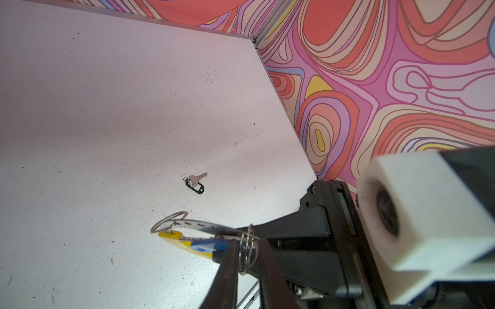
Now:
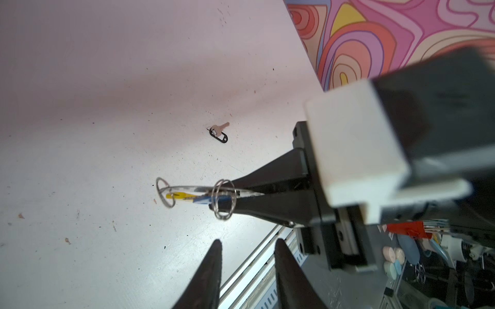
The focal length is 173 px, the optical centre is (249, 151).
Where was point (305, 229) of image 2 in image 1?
moved
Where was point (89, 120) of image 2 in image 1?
[55, 169]
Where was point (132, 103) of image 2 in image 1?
[107, 152]
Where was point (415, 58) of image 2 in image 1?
[375, 123]
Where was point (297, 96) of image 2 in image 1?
[276, 149]
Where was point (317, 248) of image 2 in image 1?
moved
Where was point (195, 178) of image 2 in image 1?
hidden
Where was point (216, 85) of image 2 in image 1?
[198, 136]
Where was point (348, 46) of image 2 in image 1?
[320, 108]
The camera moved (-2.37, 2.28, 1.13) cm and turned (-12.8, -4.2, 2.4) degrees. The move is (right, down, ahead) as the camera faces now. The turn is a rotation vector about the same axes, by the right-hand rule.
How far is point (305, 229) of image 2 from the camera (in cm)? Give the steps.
Same point in image 1: it moved, so can't triangulate
Estimated depth ≈ 14.8 cm
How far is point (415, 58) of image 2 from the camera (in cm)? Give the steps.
Same point in image 1: (375, 123)
Lens distortion: small, but non-square pixels can throw off triangulation
Estimated depth ≈ 50.6 cm
